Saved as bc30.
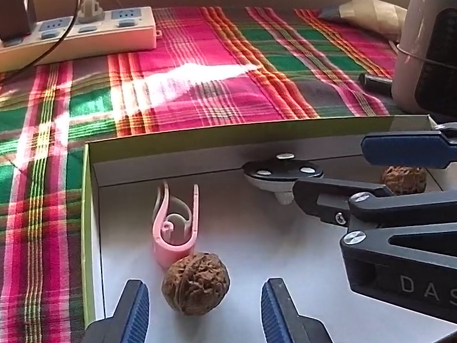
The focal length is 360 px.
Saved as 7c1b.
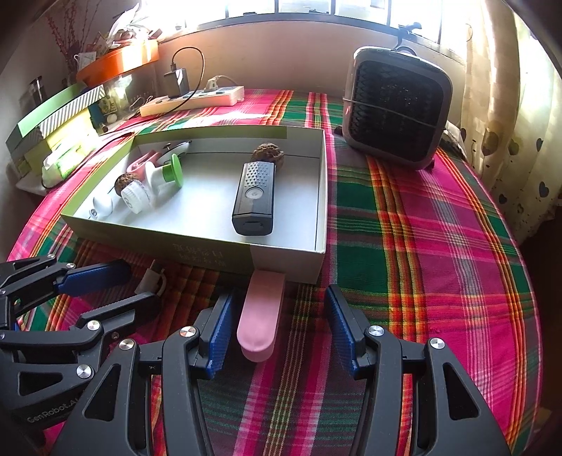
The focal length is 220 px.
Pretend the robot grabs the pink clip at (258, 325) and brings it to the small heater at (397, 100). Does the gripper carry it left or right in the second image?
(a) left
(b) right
(b)
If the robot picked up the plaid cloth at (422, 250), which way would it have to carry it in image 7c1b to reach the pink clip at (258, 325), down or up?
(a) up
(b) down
(b)
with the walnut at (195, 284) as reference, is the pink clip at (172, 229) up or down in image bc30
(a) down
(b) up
(b)
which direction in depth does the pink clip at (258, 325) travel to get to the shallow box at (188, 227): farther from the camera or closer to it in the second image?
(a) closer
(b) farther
(b)
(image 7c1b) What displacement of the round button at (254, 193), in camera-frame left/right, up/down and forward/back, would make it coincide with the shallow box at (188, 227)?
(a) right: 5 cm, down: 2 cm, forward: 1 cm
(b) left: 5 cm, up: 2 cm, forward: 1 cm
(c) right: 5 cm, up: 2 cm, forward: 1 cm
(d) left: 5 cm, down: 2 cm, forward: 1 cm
(d)
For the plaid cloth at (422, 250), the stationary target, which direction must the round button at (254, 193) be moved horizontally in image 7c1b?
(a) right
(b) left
(a)
